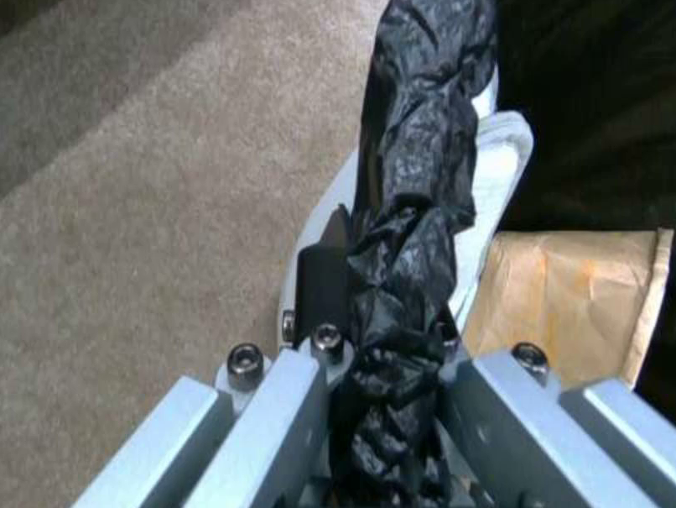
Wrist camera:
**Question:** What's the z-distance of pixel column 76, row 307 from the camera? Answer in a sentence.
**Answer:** It's roughly 34.1 centimeters from the lens.

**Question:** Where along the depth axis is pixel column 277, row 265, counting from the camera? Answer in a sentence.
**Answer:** The depth is 41.5 centimeters.

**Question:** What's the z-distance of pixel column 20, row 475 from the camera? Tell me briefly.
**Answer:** 29.4 centimeters.

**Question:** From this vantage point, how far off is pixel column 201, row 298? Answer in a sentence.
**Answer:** It's about 37.9 centimeters away.

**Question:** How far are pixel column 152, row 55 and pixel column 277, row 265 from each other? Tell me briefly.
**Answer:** About 23.2 centimeters, straight-line.

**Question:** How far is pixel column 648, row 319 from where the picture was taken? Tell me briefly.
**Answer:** Close to 17.0 centimeters.

